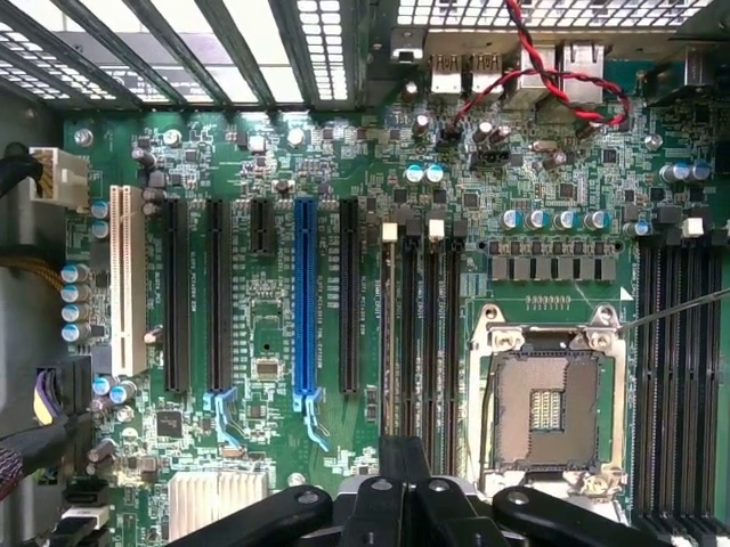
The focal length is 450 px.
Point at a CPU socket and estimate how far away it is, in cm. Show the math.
Position in the image: (549, 399)
Edges: (468, 398), (625, 400)
Size in the image = √((625 - 468)² + (400 - 398)²) = 157 px
Physical size ≈ 7.8 cm
Depth = focal length × physical size / size in the image = 450 × 7.8 / 157 = 22.4 cm
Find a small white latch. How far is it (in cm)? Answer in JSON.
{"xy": [390, 231], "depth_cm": 19.6}
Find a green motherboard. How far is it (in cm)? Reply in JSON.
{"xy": [274, 158], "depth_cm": 21.4}
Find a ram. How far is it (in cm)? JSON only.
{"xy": [390, 341], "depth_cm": 19.3}
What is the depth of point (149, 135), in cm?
21.3
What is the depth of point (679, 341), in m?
0.218
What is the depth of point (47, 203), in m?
0.207
